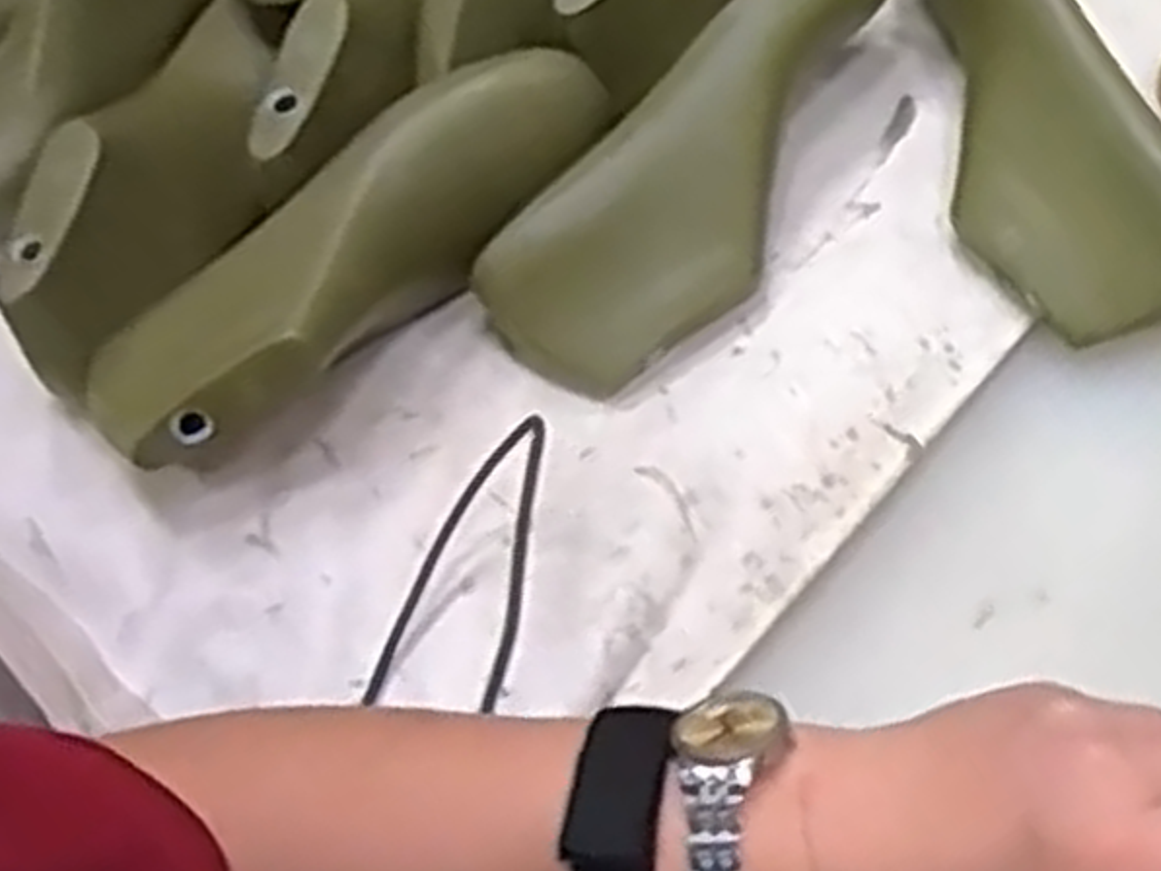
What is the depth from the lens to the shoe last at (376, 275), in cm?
66.9
